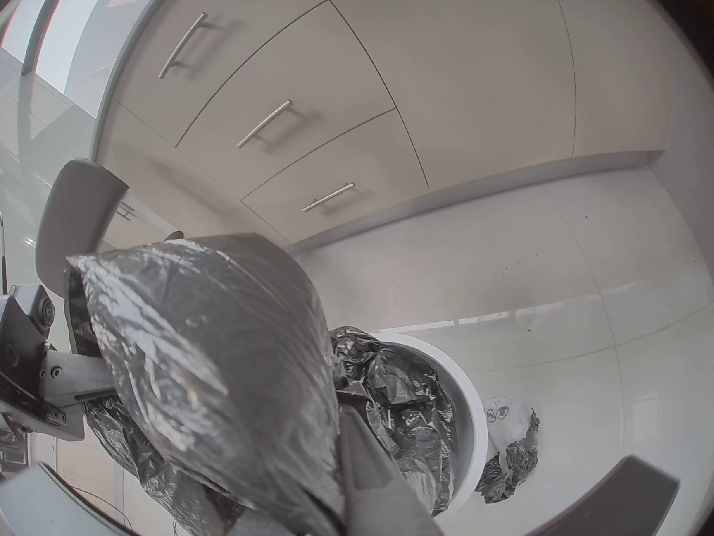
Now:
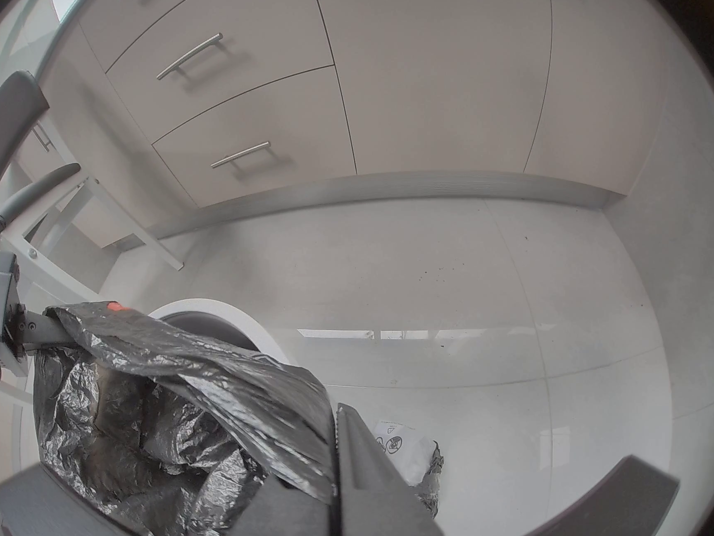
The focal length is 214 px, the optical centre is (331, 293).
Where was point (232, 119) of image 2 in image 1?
[314, 169]
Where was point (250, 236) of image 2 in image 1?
[342, 259]
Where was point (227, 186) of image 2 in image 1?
[317, 222]
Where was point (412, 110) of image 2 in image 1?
[468, 129]
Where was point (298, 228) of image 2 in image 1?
[385, 245]
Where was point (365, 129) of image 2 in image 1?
[432, 154]
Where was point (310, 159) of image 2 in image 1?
[388, 188]
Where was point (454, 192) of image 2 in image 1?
[515, 184]
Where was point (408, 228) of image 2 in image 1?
[482, 228]
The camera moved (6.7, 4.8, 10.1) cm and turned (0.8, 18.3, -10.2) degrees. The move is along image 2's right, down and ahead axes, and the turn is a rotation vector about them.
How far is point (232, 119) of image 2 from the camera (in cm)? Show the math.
Same point in image 1: (314, 169)
Lens distortion: too large to triangulate
Depth ≈ 32.5 cm
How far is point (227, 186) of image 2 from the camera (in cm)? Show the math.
Same point in image 1: (317, 222)
Lens distortion: too large to triangulate
Depth ≈ 47.4 cm
